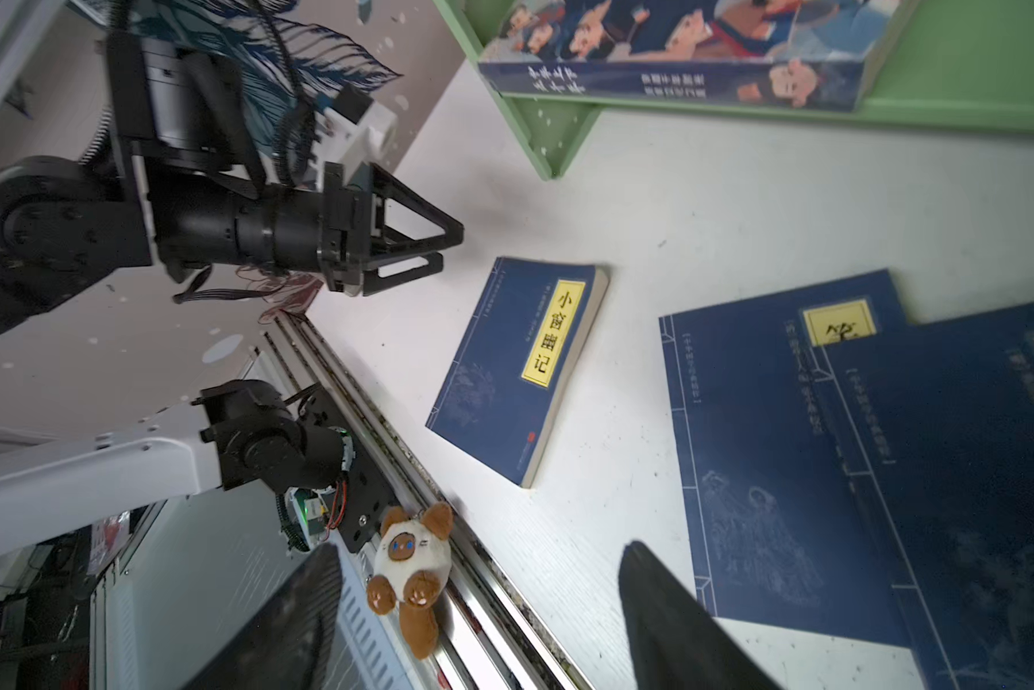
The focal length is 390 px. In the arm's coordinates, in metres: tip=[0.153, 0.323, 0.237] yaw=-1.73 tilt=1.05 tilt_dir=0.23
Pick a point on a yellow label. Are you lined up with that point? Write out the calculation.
Yellow label: pixel (557, 319)
Spot straight below the gripper: (660, 549)
Gap right in the image ≈ -0.047 m
Gap up in the image ≈ 0.170 m
Image right, in the arm's axes = (cos(yaw), sin(yaw)) = (cos(-1.73), sin(-1.73)) = (-0.159, -0.987)
Image up, in the arm's axes = (-sin(yaw), cos(yaw)) = (0.987, -0.159)
Move = gap right × image right + gap up × image up = -0.047 × (-0.159, -0.987) + 0.170 × (0.987, -0.159) = (0.175, 0.019) m
Goal = tip + move = (0.153, 0.323) + (0.175, 0.019) = (0.328, 0.342) m
Length of the move = √(0.175² + 0.019²) = 0.176 m
Lined up (within 0.02 m)? 0.176 ≥ 0.02, so no
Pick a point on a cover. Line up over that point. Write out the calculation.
Cover: pixel (925, 394)
Spot straight below the gripper: (660, 549)
Gap right in the image ≈ 0.149 m
Gap up in the image ≈ 0.067 m
Image right, in the arm's axes = (cos(yaw), sin(yaw)) = (cos(-1.73), sin(-1.73)) = (-0.159, -0.987)
Image up, in the arm's axes = (-sin(yaw), cos(yaw)) = (0.987, -0.159)
Move = gap right × image right + gap up × image up = 0.149 × (-0.159, -0.987) + 0.067 × (0.987, -0.159) = (0.042, -0.158) m
Goal = tip + move = (0.153, 0.323) + (0.042, -0.158) = (0.195, 0.165) m
Length of the move = √(0.042² + (-0.158)²) = 0.163 m
Lined up before the move (within 0.02 m)? 0.163 ≥ 0.02, so no
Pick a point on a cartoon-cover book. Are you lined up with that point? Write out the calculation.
Cartoon-cover book: pixel (790, 53)
Spot straight below the gripper: (660, 549)
Gap right in the image ≈ 0.120 m
Gap up in the image ≈ 0.179 m
Image right, in the arm's axes = (cos(yaw), sin(yaw)) = (cos(-1.73), sin(-1.73)) = (-0.159, -0.987)
Image up, in the arm's axes = (-sin(yaw), cos(yaw)) = (0.987, -0.159)
Move = gap right × image right + gap up × image up = 0.120 × (-0.159, -0.987) + 0.179 × (0.987, -0.159) = (0.158, -0.147) m
Goal = tip + move = (0.153, 0.323) + (0.158, -0.147) = (0.311, 0.176) m
Length of the move = √(0.158² + (-0.147)²) = 0.216 m
Lined up (within 0.02 m)? 0.216 ≥ 0.02, so no
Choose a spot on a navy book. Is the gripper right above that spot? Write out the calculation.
Navy book: pixel (492, 415)
Spot straight below the gripper: (660, 549)
Gap right in the image ≈ -0.120 m
Gap up in the image ≈ 0.102 m
Image right, in the arm's axes = (cos(yaw), sin(yaw)) = (cos(-1.73), sin(-1.73)) = (-0.159, -0.987)
Image up, in the arm's axes = (-sin(yaw), cos(yaw)) = (0.987, -0.159)
Move = gap right × image right + gap up × image up = -0.120 × (-0.159, -0.987) + 0.102 × (0.987, -0.159) = (0.120, 0.102) m
Goal = tip + move = (0.153, 0.323) + (0.120, 0.102) = (0.273, 0.425) m
Length of the move = √(0.120² + 0.102²) = 0.157 m
Lined up (within 0.02 m)? 0.157 ≥ 0.02, so no
